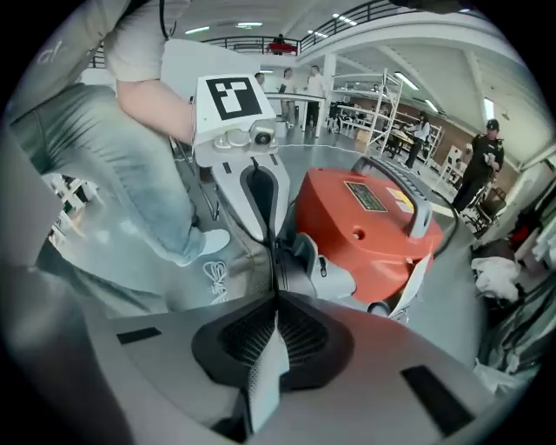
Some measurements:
Query: What depth would a depth sensor at the camera report for point (326, 279)? A rough figure will do.
Result: Roughly 5 inches.
Query: Let me know the depth of point (347, 288). A rough figure will do.
Result: Roughly 5 inches.
Query: If I'm looking through this camera, how far away is point (230, 175)? A rough figure will do.
Result: Roughly 5 inches.
Query: How far is point (338, 289) from where the picture was taken? A rough figure will do.
Result: Roughly 5 inches.
Query: Is point (393, 243) nearer than 2 inches to the camera or not?
Result: No.
Query: is point (205, 128) closer than 8.4 inches to the camera
Result: Yes.
Query: Find the distance between point (260, 132) and the camera. A rough figure will do.
Result: Roughly 5 inches.
